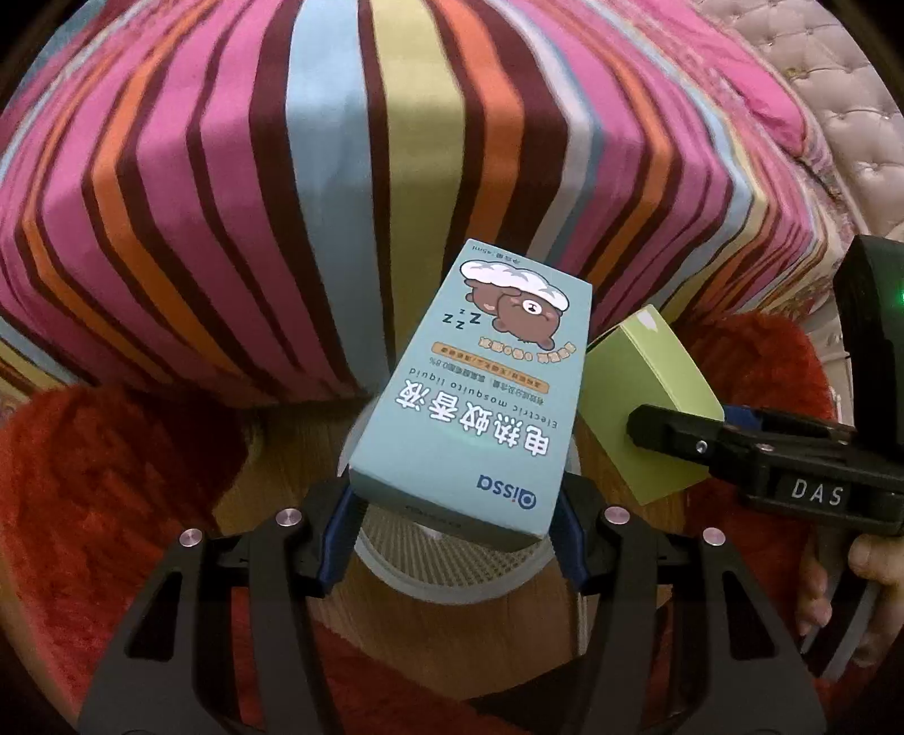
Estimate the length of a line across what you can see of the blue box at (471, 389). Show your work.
True span ~ 4.5 cm
Opposite edges: (399, 362), (572, 429)
Span in the image = sqrt((572 - 399)**2 + (429 - 362)**2) = 186 px
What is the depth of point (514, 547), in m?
0.077
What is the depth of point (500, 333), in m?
0.092
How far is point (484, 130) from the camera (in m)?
0.115
